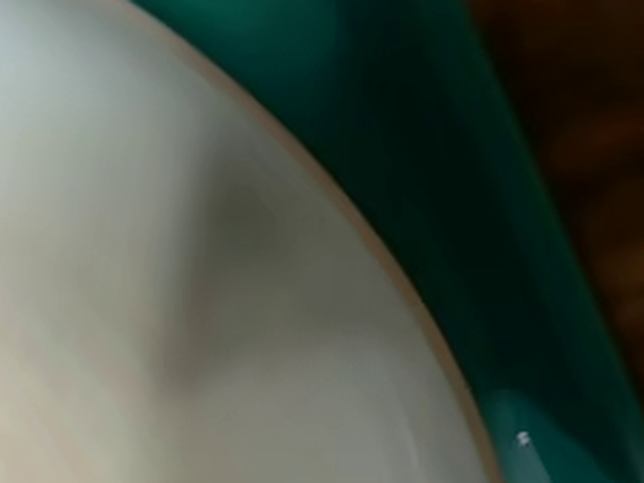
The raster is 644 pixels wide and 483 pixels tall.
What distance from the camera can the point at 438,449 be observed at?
11.5 cm

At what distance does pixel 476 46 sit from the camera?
103 mm

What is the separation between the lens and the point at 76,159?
0.357 feet

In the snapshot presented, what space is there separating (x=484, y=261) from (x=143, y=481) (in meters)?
0.06

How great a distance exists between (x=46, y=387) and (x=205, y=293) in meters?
0.03

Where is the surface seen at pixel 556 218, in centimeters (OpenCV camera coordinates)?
(2.9, -0.3, 10.8)

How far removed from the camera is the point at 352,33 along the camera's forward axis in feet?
0.34

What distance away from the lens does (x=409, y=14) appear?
0.10 meters

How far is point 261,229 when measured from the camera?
0.11m

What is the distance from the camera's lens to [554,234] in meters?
0.11

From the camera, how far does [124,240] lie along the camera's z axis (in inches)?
4.35

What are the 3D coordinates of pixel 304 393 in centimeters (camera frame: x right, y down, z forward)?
(-0.2, 2.0, 11.4)

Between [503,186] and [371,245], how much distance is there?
18 mm

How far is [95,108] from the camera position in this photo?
4.21 inches

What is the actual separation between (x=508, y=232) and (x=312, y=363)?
3.0 cm

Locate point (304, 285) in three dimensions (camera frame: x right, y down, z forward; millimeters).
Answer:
(-2, 6, 110)

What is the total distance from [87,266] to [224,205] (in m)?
0.02

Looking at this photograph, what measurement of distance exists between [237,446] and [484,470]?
33 mm
